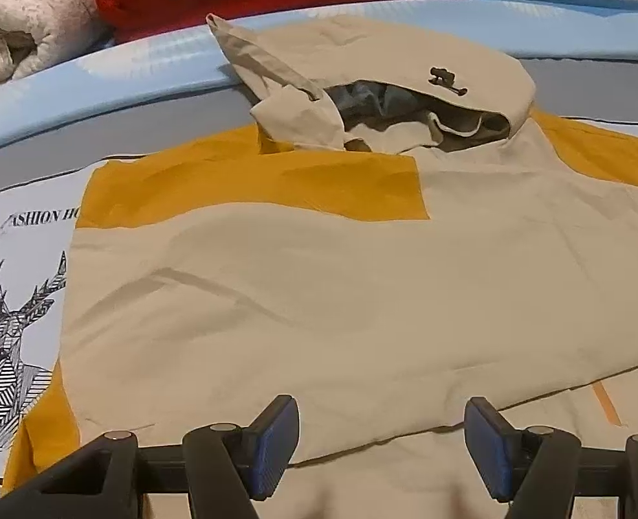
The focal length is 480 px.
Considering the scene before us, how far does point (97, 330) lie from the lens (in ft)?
0.905

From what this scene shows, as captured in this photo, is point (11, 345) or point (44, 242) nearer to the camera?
point (11, 345)

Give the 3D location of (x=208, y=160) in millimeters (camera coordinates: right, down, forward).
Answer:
(-95, -84, 398)

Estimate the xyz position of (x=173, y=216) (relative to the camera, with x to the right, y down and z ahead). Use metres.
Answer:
(-0.100, -0.030, 0.318)

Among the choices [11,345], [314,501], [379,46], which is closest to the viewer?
[314,501]

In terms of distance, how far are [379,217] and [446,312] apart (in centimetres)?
8.3

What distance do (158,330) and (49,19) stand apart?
1.719 ft

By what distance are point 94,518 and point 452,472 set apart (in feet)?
0.634

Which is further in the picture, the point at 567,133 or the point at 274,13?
the point at 274,13

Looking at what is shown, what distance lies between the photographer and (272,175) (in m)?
0.331

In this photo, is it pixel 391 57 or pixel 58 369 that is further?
pixel 391 57

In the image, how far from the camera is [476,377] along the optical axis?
0.245 m

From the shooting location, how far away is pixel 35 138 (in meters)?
0.507

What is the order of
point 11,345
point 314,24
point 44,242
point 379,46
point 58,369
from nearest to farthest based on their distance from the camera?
point 58,369 < point 11,345 < point 44,242 < point 379,46 < point 314,24

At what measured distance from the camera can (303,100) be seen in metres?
0.373

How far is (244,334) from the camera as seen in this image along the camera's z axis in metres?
0.272

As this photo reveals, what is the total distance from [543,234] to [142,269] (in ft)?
0.877

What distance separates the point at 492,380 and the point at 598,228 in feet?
0.508

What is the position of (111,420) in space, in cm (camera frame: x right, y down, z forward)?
(-11.6, 8.4, 23.6)

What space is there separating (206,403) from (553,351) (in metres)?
0.198

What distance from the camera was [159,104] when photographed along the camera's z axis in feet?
1.698

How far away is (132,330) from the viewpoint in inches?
10.77

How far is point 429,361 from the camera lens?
25.5 cm
